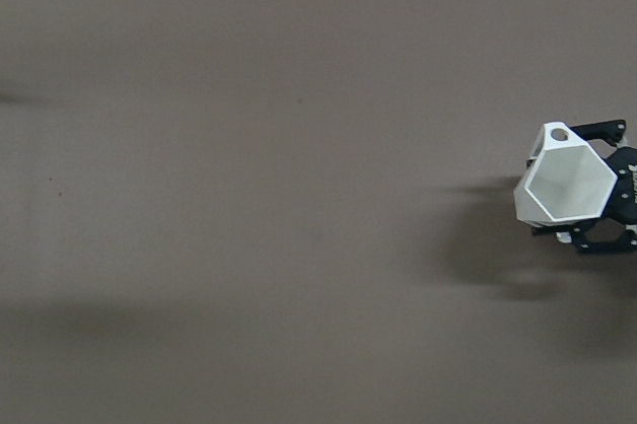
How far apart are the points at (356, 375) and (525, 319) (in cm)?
22.0
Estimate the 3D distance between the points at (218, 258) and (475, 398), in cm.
35.8
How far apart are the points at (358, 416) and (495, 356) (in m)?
0.182
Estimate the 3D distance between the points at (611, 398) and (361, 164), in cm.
41.8
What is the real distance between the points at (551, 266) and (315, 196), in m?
0.303
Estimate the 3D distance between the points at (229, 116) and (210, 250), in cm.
17.2
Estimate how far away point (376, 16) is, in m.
0.881
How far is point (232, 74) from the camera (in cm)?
87.6
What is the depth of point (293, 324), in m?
0.846
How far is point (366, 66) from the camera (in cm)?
87.6
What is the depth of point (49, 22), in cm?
87.8
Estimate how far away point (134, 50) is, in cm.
87.7
